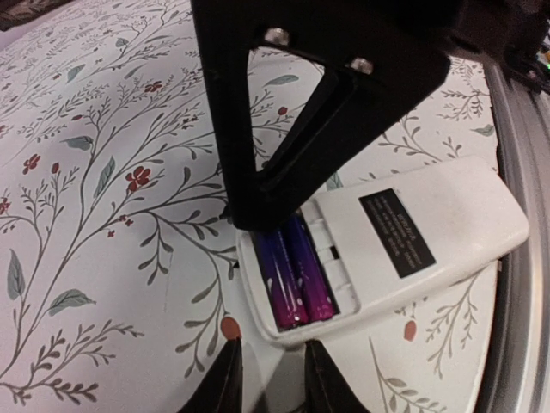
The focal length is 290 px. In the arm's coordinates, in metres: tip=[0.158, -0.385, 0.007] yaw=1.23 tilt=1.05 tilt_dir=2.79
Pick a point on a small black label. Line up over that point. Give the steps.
Small black label: pixel (404, 243)
Going straight down, the gripper lands at: (273, 352)
Offset right in the image ~ 0.050 m
Offset up in the image ~ 0.036 m
Image right, in the arm's axes = (cos(yaw), sin(yaw)) = (cos(1.23), sin(1.23)) = (0.334, 0.942)
Image up, in the arm's axes = (-sin(yaw), cos(yaw)) = (-0.942, 0.334)
Move = offset right * image right + offset up * image up = 0.050 * (0.334, 0.942) + 0.036 * (-0.942, 0.334) = (-0.017, 0.059) m
New position = tip + move = (0.158, -0.385) + (-0.017, 0.059) = (0.141, -0.326) m
Distance to move = sqrt((-0.017)**2 + 0.059**2) = 0.061 m
Lined up before moving (within 0.02 m)? 0.061 >= 0.02, so no
